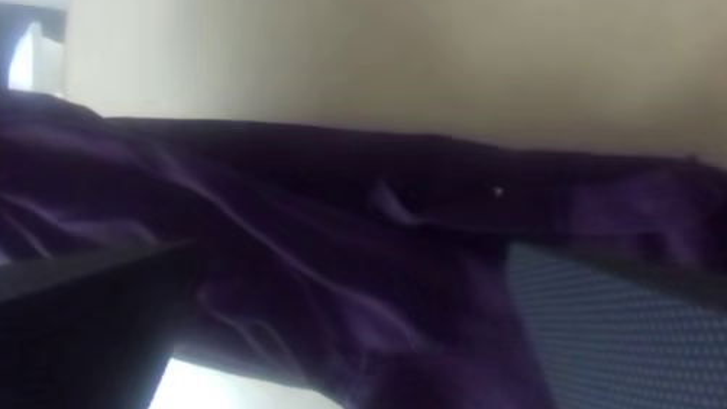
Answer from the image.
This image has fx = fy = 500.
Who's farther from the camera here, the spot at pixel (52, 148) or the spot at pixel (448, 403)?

spot at pixel (52, 148)

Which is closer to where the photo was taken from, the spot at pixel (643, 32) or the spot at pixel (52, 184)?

spot at pixel (643, 32)

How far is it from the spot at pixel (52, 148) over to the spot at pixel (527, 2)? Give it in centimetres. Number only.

26.9

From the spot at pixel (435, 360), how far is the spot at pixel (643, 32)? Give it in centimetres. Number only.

16.1

